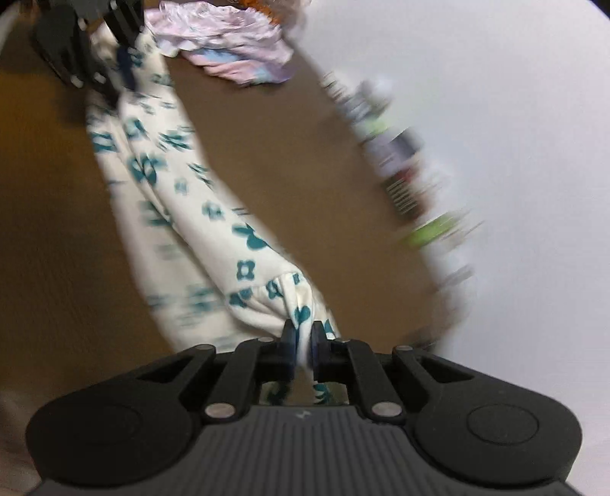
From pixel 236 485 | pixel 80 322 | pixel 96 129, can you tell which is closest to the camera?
pixel 236 485

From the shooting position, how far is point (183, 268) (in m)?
0.199

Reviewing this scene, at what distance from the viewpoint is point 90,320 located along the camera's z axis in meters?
0.154

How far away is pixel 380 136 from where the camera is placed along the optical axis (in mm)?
595

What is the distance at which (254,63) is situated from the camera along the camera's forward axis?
38.1 cm

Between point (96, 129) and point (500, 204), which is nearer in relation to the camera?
point (96, 129)

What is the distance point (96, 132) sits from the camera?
19.5 centimetres

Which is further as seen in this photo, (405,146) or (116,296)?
(405,146)

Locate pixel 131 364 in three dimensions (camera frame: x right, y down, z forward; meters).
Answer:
(-0.128, 0.074, 0.164)

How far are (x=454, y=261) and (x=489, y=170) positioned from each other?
0.207 metres

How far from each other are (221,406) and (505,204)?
588 mm

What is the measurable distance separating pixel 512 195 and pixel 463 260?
173mm

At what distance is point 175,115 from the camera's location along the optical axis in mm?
261

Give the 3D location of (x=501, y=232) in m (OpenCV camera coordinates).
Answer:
(0.380, -0.057, 0.467)

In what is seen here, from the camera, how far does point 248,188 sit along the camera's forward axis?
314 mm

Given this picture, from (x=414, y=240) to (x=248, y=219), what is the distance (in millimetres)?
396

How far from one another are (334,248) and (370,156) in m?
0.332

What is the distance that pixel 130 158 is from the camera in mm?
206

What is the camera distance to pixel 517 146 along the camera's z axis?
0.411 metres

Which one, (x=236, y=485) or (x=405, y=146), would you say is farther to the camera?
(x=405, y=146)

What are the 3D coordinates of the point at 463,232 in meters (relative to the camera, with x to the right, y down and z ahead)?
(0.317, -0.061, 0.524)

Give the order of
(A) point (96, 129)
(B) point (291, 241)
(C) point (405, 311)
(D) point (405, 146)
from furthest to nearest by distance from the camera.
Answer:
(D) point (405, 146) > (C) point (405, 311) > (B) point (291, 241) > (A) point (96, 129)

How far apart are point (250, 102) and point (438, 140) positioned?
1.300ft
